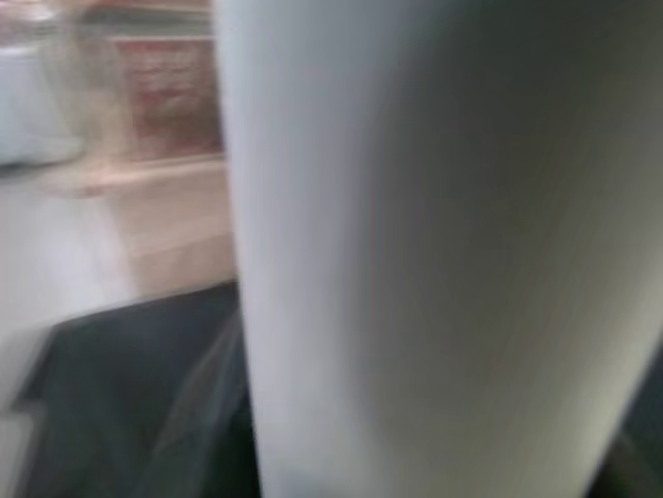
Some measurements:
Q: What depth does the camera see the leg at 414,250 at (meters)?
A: 0.049
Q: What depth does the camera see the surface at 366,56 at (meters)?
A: 0.042
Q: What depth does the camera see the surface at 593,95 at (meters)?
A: 0.033
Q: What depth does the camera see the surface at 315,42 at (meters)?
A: 0.039
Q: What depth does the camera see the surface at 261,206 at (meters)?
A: 0.051
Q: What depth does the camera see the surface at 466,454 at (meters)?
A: 0.062
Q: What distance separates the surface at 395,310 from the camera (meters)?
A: 0.051
